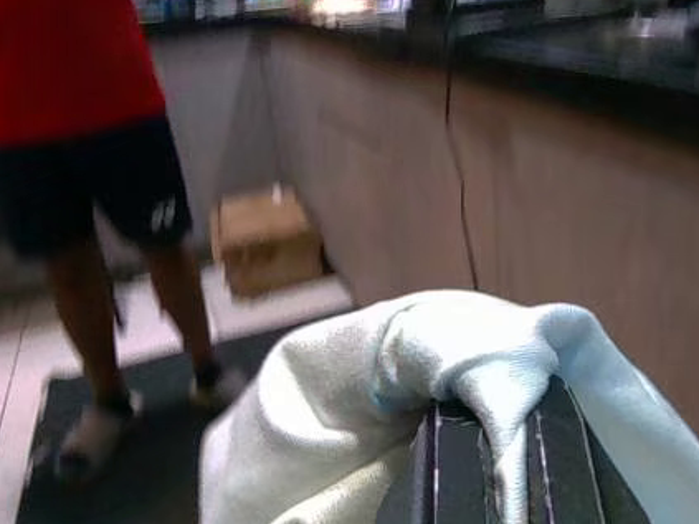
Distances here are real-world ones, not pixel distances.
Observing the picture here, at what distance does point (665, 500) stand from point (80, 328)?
1.502m

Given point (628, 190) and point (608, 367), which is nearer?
point (608, 367)

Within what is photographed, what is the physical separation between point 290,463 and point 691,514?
6.6 cm

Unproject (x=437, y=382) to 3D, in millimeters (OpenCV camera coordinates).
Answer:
(12, 16, 91)

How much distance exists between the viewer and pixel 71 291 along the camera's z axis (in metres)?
1.435

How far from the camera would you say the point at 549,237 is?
870 millimetres

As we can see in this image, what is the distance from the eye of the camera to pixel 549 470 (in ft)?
0.241

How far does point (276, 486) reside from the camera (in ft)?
0.381

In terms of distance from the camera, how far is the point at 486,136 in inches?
38.15

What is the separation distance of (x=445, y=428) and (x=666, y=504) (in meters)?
0.047

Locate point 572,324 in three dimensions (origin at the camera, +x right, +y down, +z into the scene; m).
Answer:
(0.033, 0.009, 0.097)

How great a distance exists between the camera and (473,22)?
1.038m

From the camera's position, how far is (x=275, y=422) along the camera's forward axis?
0.115m

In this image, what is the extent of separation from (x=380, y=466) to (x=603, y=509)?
1.78 inches

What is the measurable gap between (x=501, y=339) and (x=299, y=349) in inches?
1.81

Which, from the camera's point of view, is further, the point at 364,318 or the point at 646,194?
the point at 646,194

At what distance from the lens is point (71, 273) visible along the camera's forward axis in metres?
1.417

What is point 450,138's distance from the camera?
42.74 inches

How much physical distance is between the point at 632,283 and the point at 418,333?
690 millimetres

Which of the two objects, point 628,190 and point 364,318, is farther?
point 628,190

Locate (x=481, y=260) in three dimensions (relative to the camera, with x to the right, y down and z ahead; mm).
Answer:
(212, -1, 1079)
